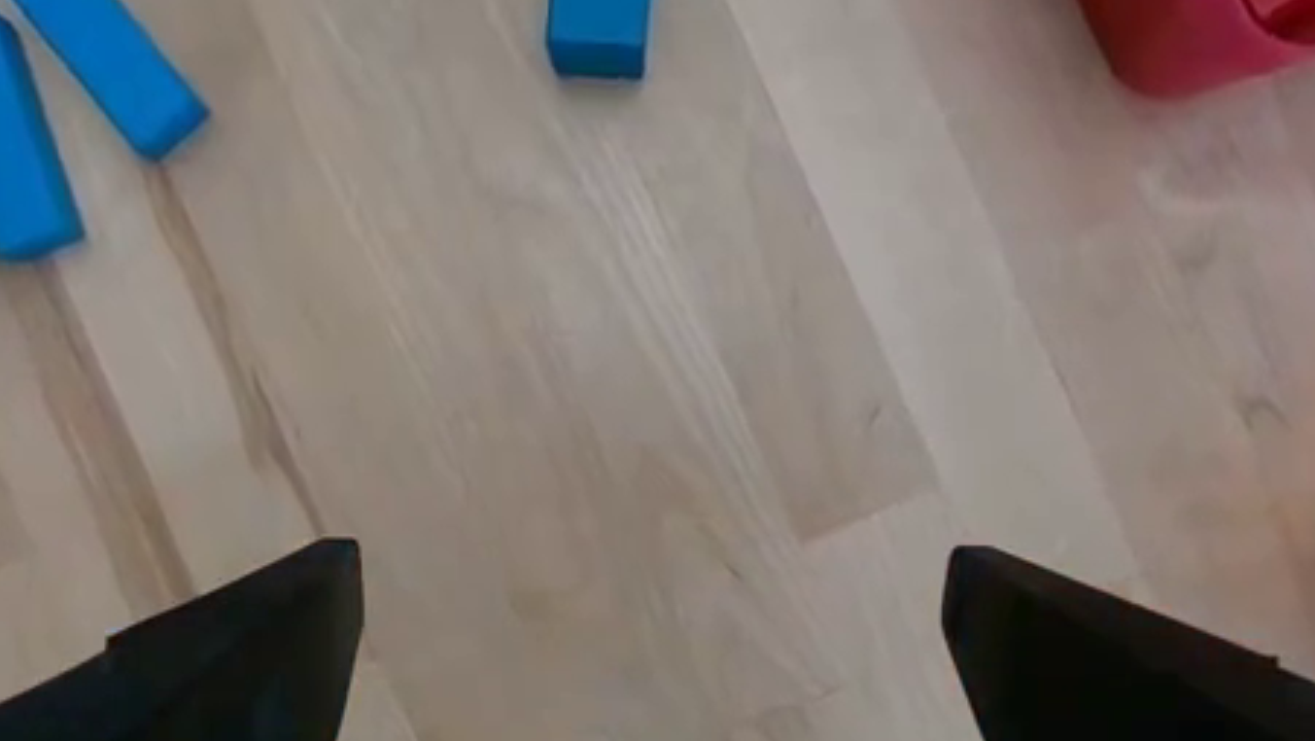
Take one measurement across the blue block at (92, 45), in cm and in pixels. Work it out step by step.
Real span ~ 2.5 cm
Endpoints: (69, 65), (130, 15)
Span in pixels = sqrt((130 - 69)**2 + (65 - 15)**2) = 79 px
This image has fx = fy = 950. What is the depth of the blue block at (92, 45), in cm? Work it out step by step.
Distance from the camera = focal length * real span / span in pixels = 950 * 2.5 / 79 = 30.1 cm
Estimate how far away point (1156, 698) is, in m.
0.075
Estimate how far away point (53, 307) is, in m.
0.312
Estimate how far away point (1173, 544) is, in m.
0.294
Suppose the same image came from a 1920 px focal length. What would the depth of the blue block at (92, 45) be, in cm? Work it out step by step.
Distance from the camera = focal length * real span / span in pixels = 1920 * 2.5 / 79 = 60.8 cm
